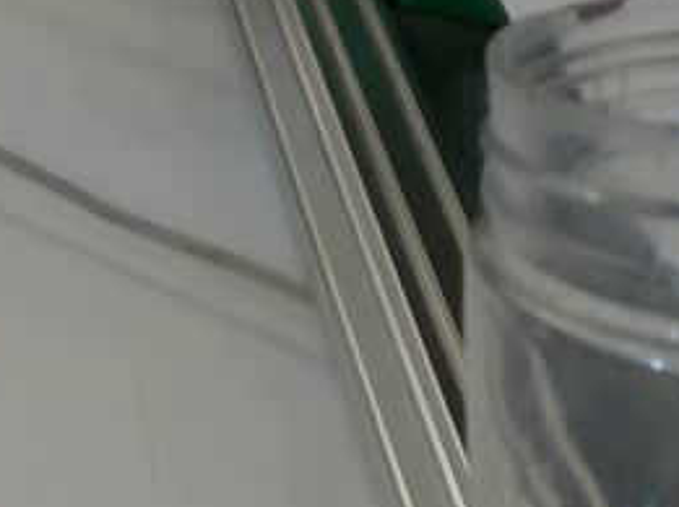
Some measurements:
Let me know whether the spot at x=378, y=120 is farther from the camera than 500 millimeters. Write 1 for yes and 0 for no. 1
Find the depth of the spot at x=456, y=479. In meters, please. Around 0.572 meters.
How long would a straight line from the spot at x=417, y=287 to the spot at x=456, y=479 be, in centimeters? About 9.7 centimeters.
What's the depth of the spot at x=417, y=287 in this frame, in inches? Roughly 25.1 inches.
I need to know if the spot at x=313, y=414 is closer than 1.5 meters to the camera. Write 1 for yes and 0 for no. 1
